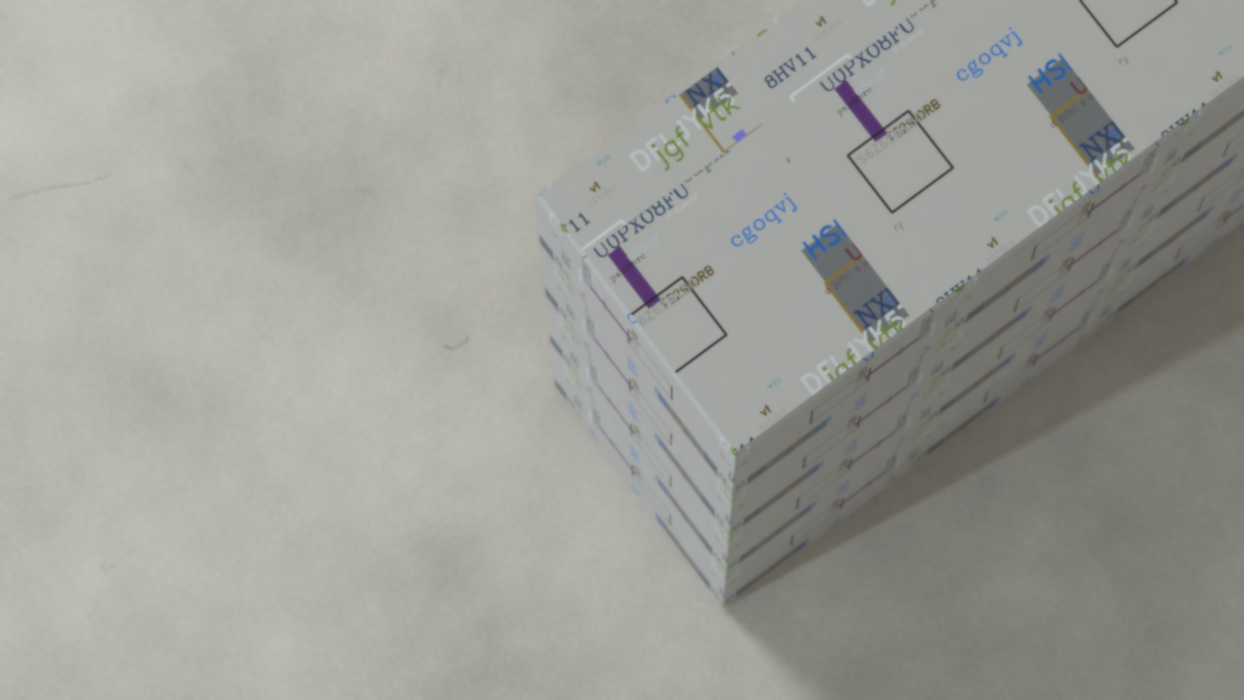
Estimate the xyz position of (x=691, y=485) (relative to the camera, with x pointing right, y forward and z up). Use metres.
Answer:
(0.014, 1.081, -0.026)

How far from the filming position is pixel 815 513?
3.752ft

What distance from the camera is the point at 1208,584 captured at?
3.888 feet

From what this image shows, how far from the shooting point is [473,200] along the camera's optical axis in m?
1.20

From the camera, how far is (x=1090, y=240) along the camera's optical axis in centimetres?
105.4

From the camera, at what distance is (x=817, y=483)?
110.2 cm

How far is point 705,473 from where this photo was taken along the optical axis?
104.7 centimetres

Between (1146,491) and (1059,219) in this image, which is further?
(1146,491)

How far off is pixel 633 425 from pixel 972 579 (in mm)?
114

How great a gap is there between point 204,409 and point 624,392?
145 millimetres

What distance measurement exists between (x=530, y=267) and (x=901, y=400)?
0.480 feet

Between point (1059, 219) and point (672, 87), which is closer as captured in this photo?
point (1059, 219)

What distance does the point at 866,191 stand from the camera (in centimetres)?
99.8

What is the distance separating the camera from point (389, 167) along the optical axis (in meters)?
1.20

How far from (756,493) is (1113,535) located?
157mm

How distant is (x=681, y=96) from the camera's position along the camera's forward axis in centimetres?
100.1

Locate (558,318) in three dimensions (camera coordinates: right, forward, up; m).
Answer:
(-0.013, 1.098, 0.006)

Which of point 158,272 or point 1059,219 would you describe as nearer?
point 1059,219

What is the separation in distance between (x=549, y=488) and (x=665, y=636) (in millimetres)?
40

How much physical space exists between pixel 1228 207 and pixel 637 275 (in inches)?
8.02

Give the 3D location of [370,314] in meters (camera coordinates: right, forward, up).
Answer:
(-0.054, 1.197, 0.008)
